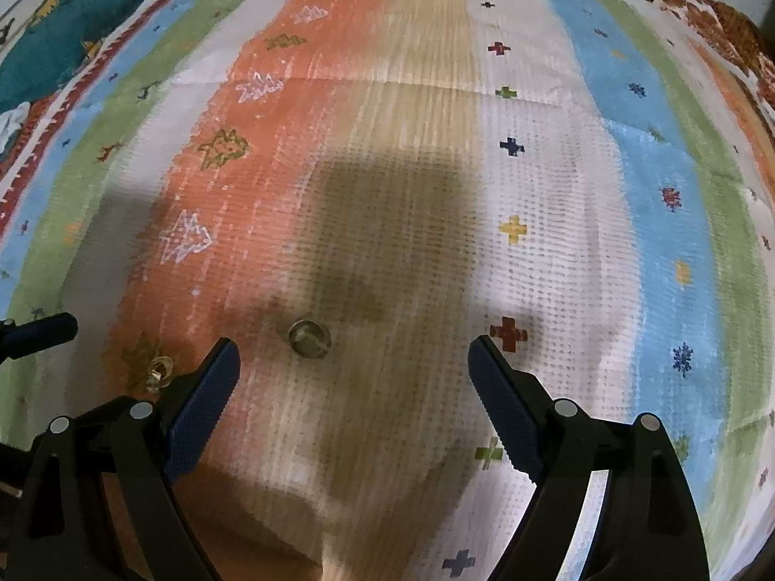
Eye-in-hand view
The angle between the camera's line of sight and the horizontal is 75 degrees.
